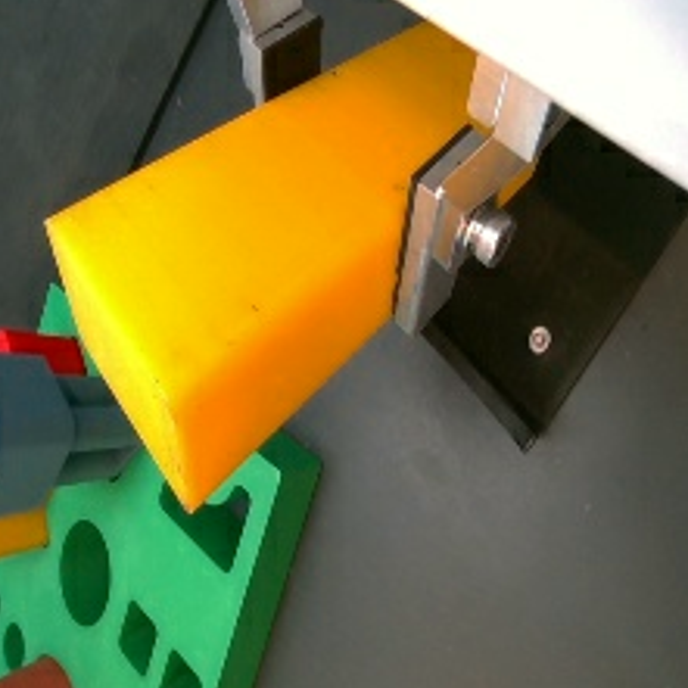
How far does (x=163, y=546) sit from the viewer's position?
11.63 inches

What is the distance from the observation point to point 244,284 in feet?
0.341

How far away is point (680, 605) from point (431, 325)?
14.8 centimetres

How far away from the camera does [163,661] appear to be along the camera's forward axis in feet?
0.953

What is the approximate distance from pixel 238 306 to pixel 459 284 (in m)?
0.193

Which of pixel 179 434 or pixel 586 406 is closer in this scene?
pixel 179 434

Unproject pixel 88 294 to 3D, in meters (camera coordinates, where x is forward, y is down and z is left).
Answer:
(0.101, -0.008, 0.055)

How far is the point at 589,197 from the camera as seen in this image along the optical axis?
239 mm

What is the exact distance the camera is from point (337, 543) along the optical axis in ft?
0.993

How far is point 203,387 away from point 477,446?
0.209 m

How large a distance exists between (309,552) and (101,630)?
0.145 m

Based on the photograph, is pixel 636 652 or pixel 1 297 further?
pixel 1 297

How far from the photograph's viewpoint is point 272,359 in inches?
4.11

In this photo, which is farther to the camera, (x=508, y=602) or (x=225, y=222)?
(x=508, y=602)

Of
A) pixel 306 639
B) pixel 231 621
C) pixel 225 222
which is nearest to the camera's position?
pixel 225 222

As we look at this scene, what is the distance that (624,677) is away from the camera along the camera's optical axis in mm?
238

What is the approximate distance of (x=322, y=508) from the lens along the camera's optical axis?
12.12 inches

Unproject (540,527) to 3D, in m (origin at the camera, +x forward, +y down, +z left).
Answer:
(0.257, 0.071, -0.101)

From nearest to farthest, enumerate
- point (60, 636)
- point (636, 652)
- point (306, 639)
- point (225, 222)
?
1. point (225, 222)
2. point (636, 652)
3. point (306, 639)
4. point (60, 636)

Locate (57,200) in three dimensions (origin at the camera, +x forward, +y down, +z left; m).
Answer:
(0.382, -0.088, 0.234)

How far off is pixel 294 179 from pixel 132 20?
0.309 meters

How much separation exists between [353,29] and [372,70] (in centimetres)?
18.2

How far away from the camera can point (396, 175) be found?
0.432 ft
